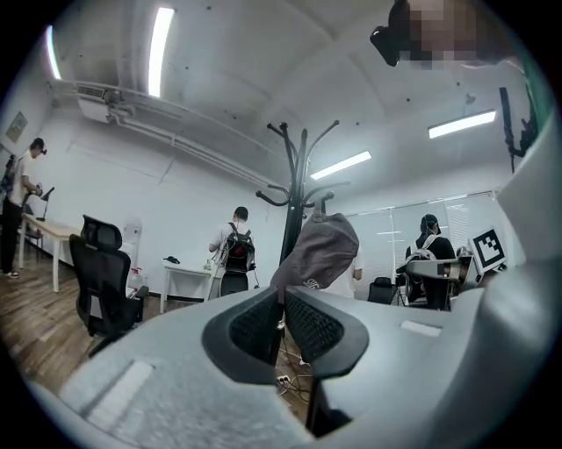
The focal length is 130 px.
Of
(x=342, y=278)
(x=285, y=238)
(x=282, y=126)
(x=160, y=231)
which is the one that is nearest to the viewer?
(x=282, y=126)

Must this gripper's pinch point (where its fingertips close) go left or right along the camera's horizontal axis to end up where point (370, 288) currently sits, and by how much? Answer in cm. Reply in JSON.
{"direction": "right", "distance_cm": 168.7}

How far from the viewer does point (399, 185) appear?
240.0cm

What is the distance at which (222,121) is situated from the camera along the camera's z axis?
244.7 centimetres

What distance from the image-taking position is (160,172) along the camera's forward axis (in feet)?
6.581

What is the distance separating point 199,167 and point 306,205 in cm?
301.2

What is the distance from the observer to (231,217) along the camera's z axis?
2.882m

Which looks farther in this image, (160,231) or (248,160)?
(248,160)

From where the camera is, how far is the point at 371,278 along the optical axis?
7.480ft

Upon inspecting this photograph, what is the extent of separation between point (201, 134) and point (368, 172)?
4.037 meters

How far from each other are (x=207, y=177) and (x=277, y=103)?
211.8cm

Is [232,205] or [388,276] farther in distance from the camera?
[232,205]

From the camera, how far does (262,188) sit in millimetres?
3472

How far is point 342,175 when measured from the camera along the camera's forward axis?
10.933 ft

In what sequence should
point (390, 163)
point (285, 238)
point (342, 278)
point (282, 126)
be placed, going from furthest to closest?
point (390, 163), point (342, 278), point (285, 238), point (282, 126)

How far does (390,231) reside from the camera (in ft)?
7.587

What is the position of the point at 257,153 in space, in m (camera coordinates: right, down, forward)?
(-0.563, -1.741, 3.108)

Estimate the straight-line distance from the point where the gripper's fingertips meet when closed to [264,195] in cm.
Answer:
36.8

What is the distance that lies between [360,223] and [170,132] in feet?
14.379

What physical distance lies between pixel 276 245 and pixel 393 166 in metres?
3.608

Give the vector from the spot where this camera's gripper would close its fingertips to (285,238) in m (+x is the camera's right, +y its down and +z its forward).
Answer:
(0.010, -0.004, 0.309)

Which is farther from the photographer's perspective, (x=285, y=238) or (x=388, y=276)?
(x=388, y=276)

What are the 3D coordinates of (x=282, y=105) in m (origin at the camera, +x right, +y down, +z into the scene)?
(0.045, -2.314, 2.115)

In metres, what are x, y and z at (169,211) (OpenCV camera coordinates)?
(-2.101, -0.206, 2.104)

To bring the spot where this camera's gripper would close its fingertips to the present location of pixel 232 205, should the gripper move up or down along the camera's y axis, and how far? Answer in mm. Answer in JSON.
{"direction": "up", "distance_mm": 442}

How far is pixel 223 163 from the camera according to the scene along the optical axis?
97.97 inches

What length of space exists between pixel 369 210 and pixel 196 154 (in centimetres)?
398.1
